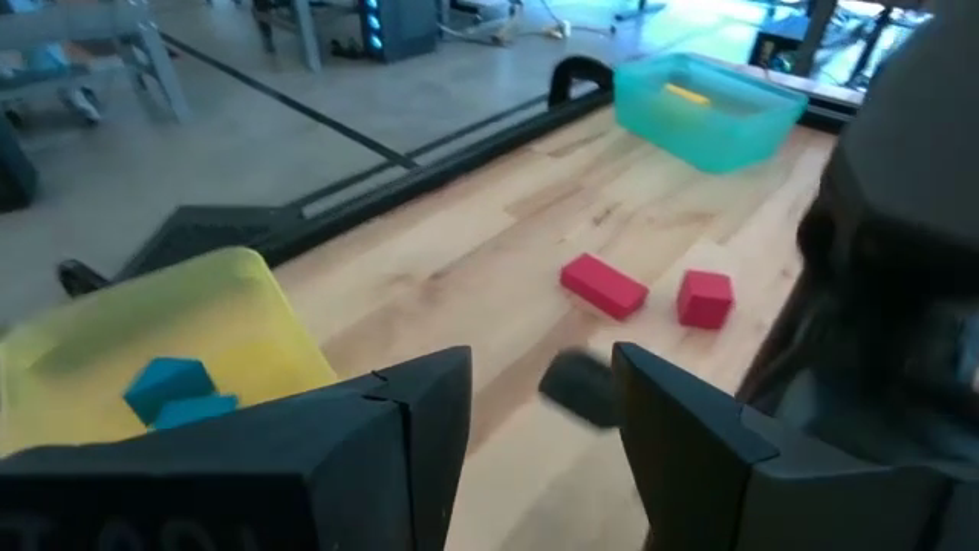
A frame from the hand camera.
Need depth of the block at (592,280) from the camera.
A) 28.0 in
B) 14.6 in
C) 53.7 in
B) 14.6 in
